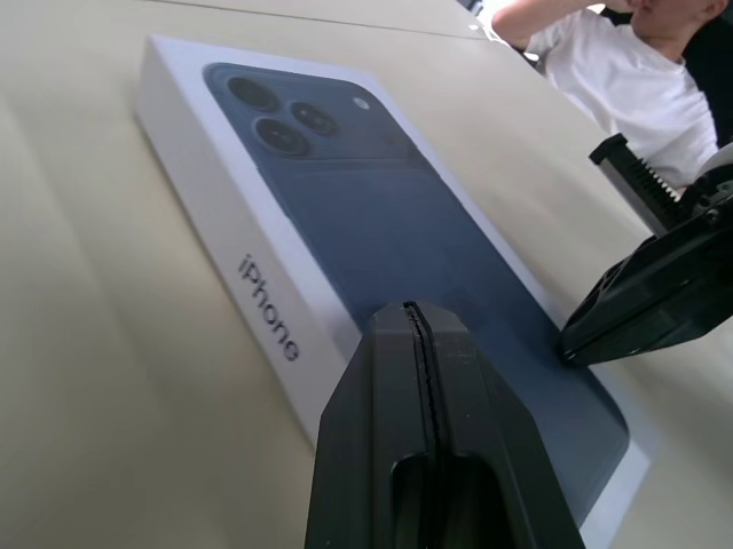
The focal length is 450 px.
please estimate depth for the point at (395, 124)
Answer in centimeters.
17.8 cm.
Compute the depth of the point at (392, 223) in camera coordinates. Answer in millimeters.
137 mm.
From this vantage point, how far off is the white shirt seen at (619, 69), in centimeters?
89.8 cm.
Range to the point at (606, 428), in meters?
0.134 m.
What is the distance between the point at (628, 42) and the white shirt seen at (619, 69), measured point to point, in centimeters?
5.2 cm.
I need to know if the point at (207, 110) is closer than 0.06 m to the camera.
Nope.
